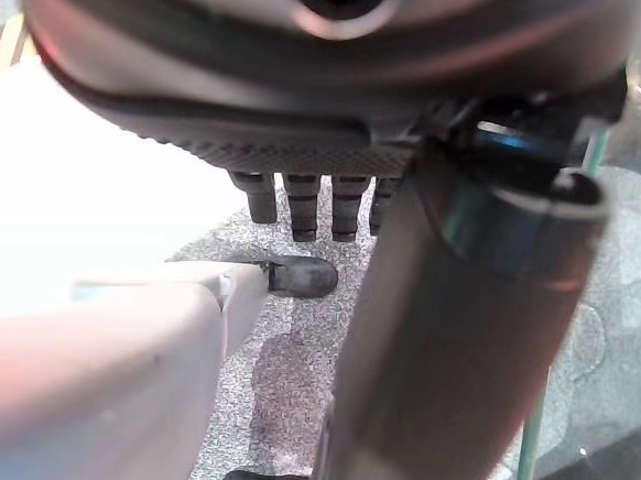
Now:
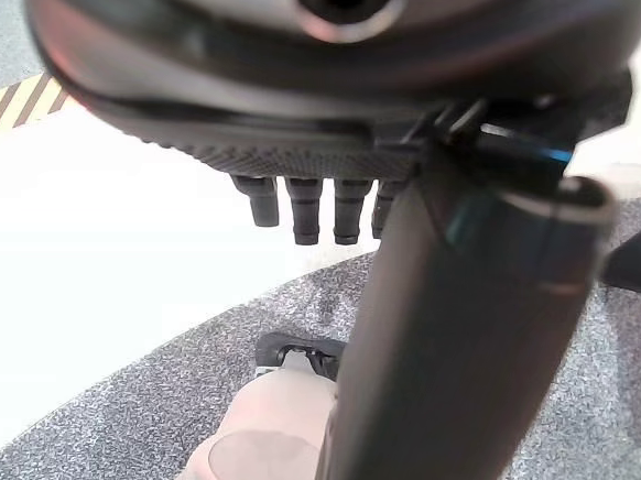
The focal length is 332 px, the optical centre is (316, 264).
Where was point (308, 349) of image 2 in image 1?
[261, 262]
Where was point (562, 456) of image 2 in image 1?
hidden
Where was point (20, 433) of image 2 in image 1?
hidden
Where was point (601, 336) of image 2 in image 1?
hidden
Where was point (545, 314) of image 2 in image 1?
on the gripper
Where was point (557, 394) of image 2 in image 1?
hidden
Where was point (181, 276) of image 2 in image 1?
[138, 219]
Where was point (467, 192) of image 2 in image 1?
on the gripper
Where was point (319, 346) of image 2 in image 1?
[271, 258]
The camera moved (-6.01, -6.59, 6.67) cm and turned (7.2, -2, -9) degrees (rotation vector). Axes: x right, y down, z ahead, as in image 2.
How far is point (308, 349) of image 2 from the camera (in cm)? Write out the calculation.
Same point in image 1: (261, 262)
Lens distortion: small
Corrected for the turn = (261, 262) rotated by (-7.2, 2, 9) degrees = (270, 296)
Parallax in y = 296 - 349 = -53 px
Pixels from centre = 296 - 264 = 32 px
Depth = (focal length × move down - pixels from centre × move ahead) / parallax = (332 × (-6.59) - 32 × 6.67) / (-53) = (-2187.88 - 213.44) / (-53) = -2401.32 / (-53) = 45.3 cm
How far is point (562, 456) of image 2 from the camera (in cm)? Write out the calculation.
Same point in image 1: hidden, so can't triangulate
Estimated depth ≈ 47.2 cm
